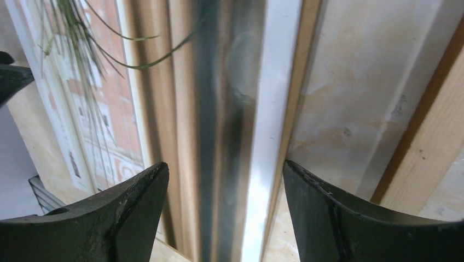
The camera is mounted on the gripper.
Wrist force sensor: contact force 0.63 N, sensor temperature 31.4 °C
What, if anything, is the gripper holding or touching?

Nothing clearly; a pale strip lies between the fingers

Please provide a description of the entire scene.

Two dark gripper fingers extend from the lower edge of the view towards a set of long white and wood-coloured strips that run diagonally across the picture. Smooth, pale panels lie between some of the strips, and a darker, glossy band runs near the centre. Thin green stems or leaves are visible at the upper left.

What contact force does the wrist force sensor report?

0.63 N

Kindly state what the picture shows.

The picture shows a dark two-fingered gripper in front of diagonal white and wood-coloured strips and pale panels, with some thin greenery in one corner.

